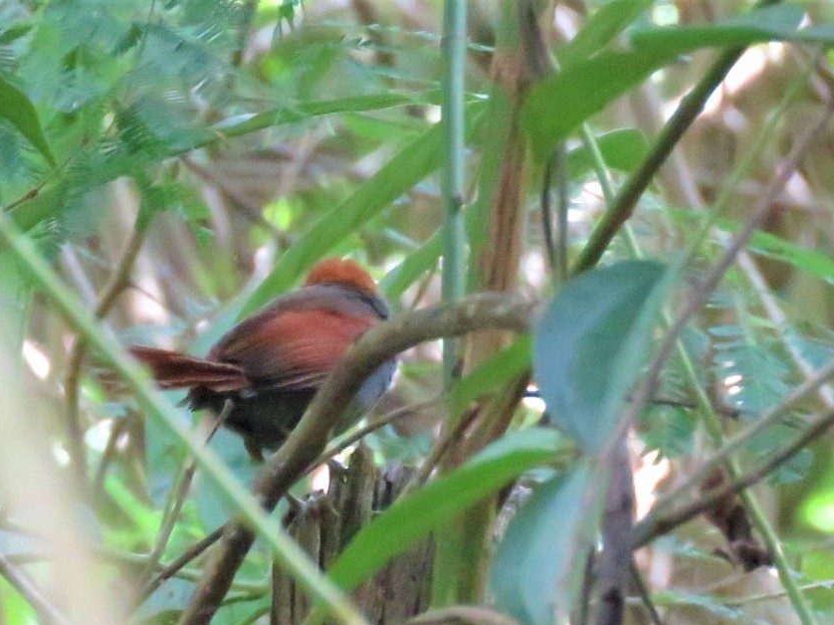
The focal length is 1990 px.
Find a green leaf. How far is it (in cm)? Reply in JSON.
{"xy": [442, 503], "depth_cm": 61.5}
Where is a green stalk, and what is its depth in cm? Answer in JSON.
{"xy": [244, 501], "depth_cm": 62.6}
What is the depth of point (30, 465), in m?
0.49
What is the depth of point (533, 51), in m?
0.77
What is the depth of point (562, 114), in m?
0.71
